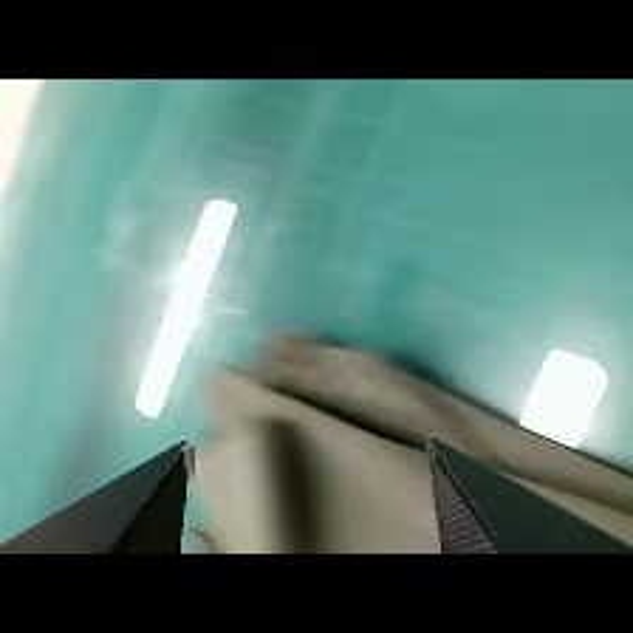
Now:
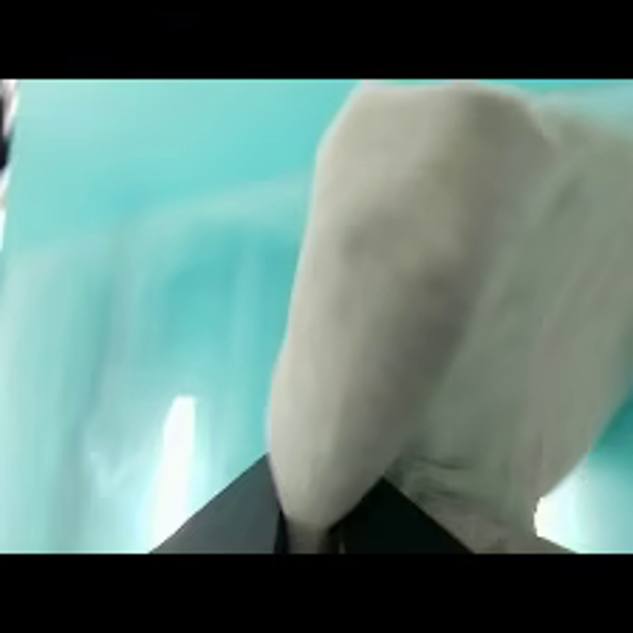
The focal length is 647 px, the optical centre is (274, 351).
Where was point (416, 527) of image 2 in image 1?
on the gripper
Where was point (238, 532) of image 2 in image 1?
on the gripper
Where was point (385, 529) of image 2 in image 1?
on the gripper
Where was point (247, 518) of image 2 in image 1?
on the gripper
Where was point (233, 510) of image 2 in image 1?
on the gripper
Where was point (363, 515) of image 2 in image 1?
on the gripper
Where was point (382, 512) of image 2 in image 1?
on the gripper
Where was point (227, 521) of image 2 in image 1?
on the gripper
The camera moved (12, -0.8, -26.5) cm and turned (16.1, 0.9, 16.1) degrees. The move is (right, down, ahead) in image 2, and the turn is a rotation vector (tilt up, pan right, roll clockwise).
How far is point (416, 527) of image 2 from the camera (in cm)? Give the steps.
In image 1: it moves with the camera, so can't triangulate
Depth ≈ 11.3 cm
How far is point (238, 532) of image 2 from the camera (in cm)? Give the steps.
In image 1: it moves with the camera, so can't triangulate
Depth ≈ 11.3 cm
